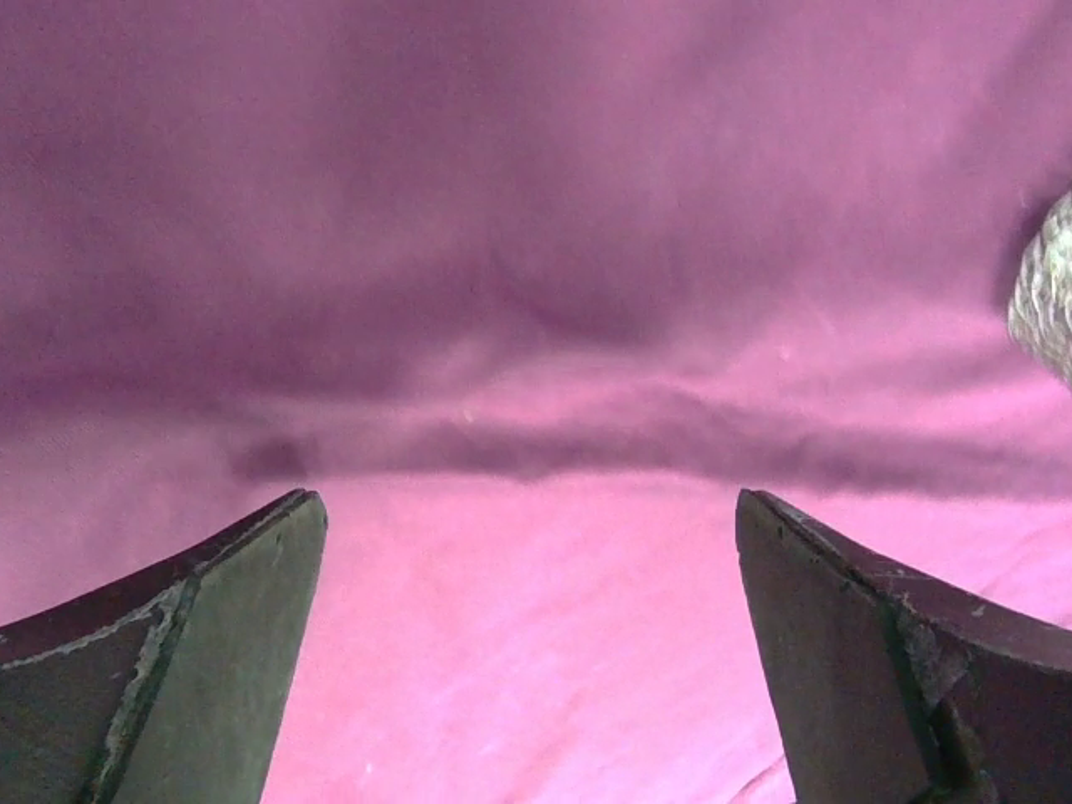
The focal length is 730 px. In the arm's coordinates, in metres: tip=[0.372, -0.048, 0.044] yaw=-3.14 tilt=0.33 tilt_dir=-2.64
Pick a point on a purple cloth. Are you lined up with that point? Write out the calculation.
Purple cloth: pixel (516, 268)
Where the gripper would land: (498, 423)
Error right in the picture ≈ 0.004 m
Error up in the picture ≈ 0.041 m
Picture right, in the arm's axes = (cos(yaw), sin(yaw)) = (cos(-3.14), sin(-3.14)) = (-1.000, -0.002)
Picture up, in the arm's axes = (-sin(yaw), cos(yaw)) = (0.002, -1.000)
Move = error right * picture right + error up * picture up = 0.004 * (-1.000, -0.002) + 0.041 * (0.002, -1.000) = (-0.004, -0.041) m
Target = tip + move = (0.372, -0.048) + (-0.004, -0.041) = (0.368, -0.089) m
Length of the move = sqrt((-0.004)^2 + (-0.041)^2) = 0.041 m
Lined up (within 0.02 m)? 0.041 >= 0.02, so no
